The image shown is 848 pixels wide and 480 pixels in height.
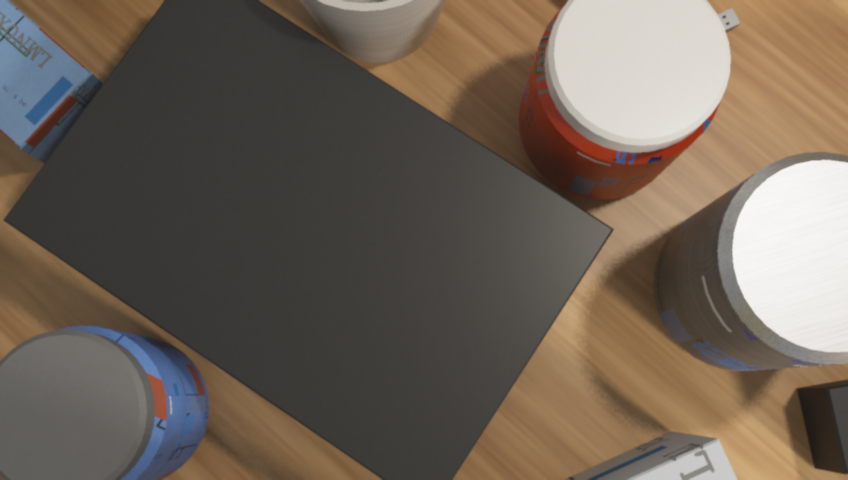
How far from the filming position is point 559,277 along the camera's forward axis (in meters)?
0.392

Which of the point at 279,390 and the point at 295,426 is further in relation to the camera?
the point at 295,426

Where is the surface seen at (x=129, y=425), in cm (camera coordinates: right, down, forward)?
(-10.1, 6.4, 35.3)

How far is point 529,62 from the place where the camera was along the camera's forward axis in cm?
47.3

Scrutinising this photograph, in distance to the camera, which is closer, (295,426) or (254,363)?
(254,363)

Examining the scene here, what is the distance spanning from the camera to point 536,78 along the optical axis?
392 mm

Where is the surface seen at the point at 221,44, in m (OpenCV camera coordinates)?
(-0.080, -0.078, 0.407)

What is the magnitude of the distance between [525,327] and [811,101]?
0.188 metres

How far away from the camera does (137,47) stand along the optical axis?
407mm

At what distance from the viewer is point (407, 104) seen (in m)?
0.403

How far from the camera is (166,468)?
1.343 ft

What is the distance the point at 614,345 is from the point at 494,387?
0.089m

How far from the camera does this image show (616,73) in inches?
14.64

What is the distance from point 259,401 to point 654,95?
21.5 centimetres

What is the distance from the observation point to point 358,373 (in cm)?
38.7

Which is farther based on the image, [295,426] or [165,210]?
[295,426]

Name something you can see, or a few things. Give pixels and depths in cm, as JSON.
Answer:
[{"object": "jar", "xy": [98, 407], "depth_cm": 35.4}]

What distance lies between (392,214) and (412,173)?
0.059 ft
